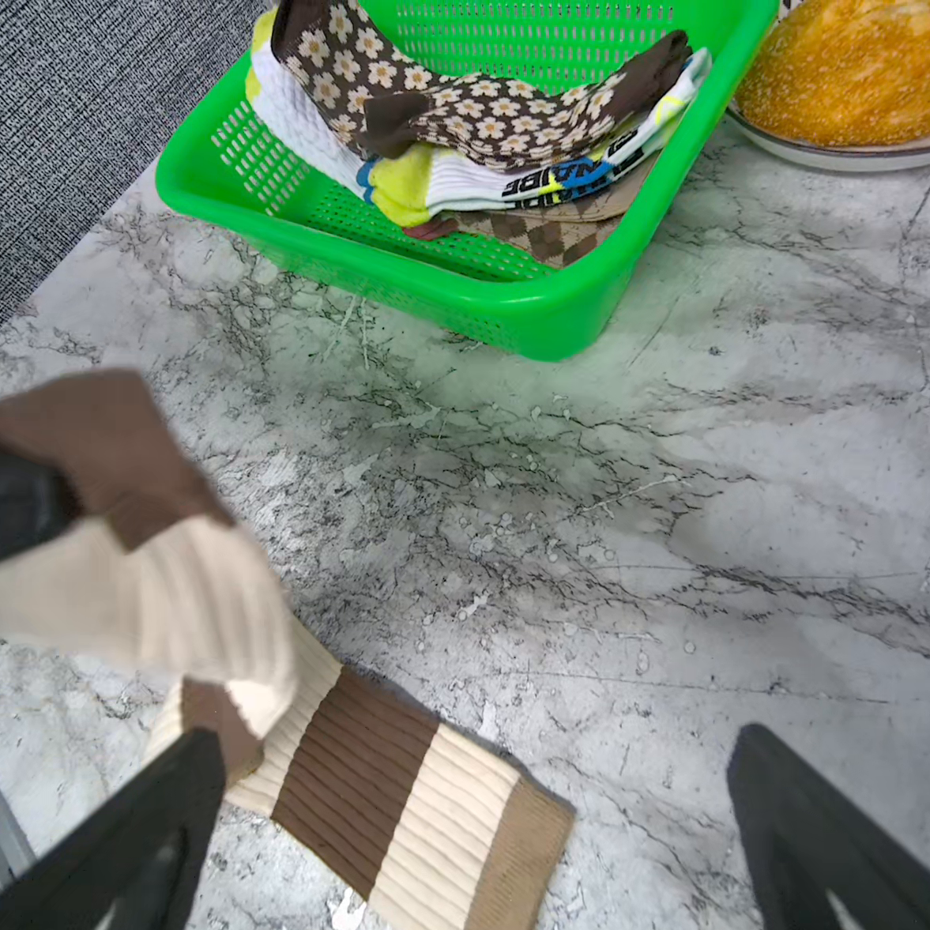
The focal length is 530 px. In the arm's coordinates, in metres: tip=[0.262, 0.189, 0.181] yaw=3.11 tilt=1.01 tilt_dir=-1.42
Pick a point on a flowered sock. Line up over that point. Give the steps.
Flowered sock: pixel (387, 103)
Spot straight below the gripper: (585, 777)
Error right in the picture: about -0.081 m
Error up in the picture: about 0.358 m
Picture right, in the arm's axes = (cos(yaw), sin(yaw)) = (cos(3.11), sin(3.11)) = (-1.000, 0.032)
Picture up, in the arm's axes = (-sin(yaw), cos(yaw)) = (-0.032, -1.000)
Move = error right * picture right + error up * picture up = -0.081 * (-1.000, 0.032) + 0.358 * (-0.032, -1.000) = (0.070, -0.361) m
New position = tip + move = (0.262, 0.189) + (0.070, -0.361) = (0.332, -0.172) m
Length of the move = sqrt(0.070^2 + (-0.361)^2) = 0.368 m
Lined up before the move (within 0.02 m)? 0.368 >= 0.02, so no
